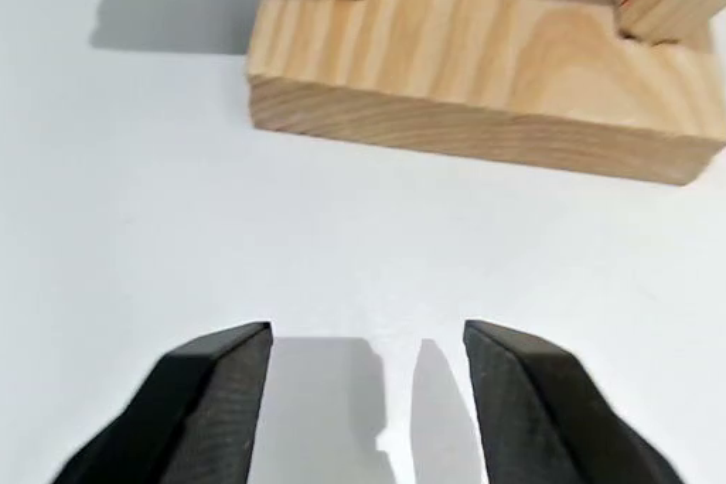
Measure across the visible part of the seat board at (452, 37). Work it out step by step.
True size ~ 15.1 cm
Endpoints: (258, 12), (719, 73)
Apparent size = sqrt((719 - 258)**2 + (73 - 12)**2) = 465 px
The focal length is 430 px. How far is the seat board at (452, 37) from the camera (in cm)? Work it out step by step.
Depth = focal length * true size / apparent size = 430 * 15.1 / 465 = 14.0 cm
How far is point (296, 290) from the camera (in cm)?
13.6
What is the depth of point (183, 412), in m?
0.062
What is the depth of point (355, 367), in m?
0.129
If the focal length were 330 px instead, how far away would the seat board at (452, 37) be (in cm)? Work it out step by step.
Depth = focal length * true size / apparent size = 330 * 15.1 / 465 = 10.7 cm
